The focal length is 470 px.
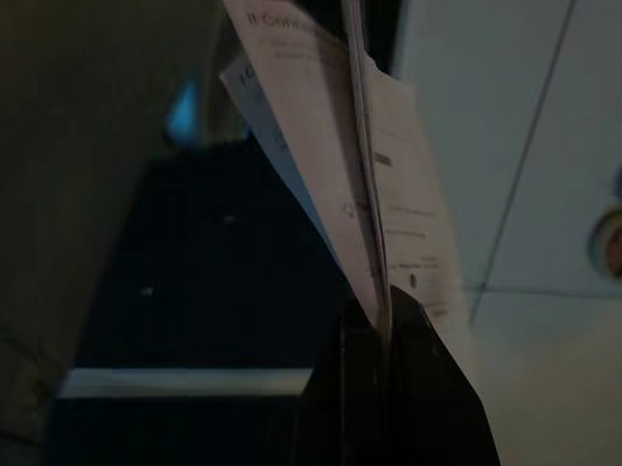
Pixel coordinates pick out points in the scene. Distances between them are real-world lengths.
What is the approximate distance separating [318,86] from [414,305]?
54 millimetres

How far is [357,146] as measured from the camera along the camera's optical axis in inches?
4.17

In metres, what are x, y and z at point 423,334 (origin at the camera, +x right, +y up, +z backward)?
(0.019, -0.017, -0.078)

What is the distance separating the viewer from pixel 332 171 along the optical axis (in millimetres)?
98

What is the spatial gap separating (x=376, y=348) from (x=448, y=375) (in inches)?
0.51

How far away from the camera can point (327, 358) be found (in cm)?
7.8

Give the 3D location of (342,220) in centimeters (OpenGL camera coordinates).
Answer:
(0.6, 0.2, -9.3)

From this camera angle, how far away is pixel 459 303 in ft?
0.551

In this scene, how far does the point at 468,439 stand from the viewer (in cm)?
6.4

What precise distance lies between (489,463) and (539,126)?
0.612m

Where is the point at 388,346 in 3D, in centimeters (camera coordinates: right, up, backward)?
(1.3, -2.0, -8.1)

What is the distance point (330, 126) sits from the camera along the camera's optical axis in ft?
0.343

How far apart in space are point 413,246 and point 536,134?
535 mm

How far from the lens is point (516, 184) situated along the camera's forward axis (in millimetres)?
613

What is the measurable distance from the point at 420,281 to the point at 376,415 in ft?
0.240

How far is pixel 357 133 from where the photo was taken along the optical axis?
0.107 metres

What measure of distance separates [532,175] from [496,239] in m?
0.097

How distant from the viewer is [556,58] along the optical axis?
22.04 inches
